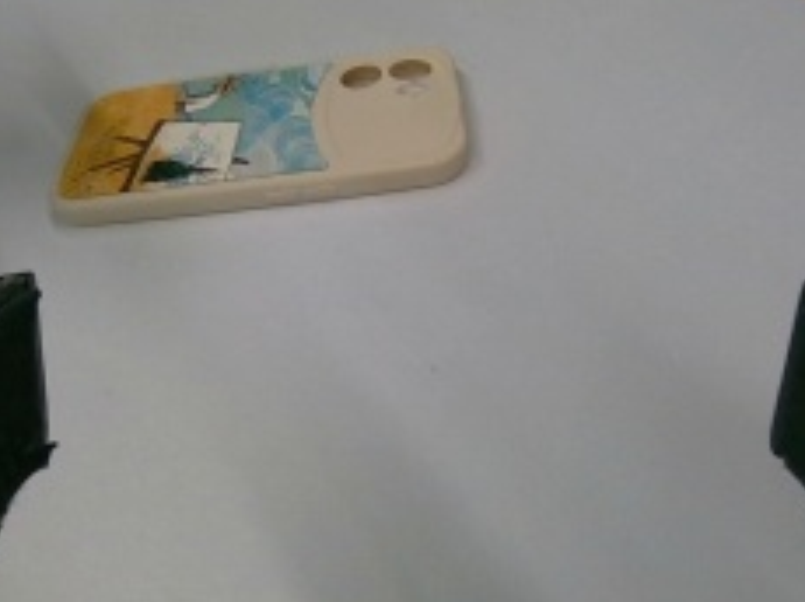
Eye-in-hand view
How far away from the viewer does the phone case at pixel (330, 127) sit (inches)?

12.1 inches

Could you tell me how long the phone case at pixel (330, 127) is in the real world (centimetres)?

16.6 centimetres

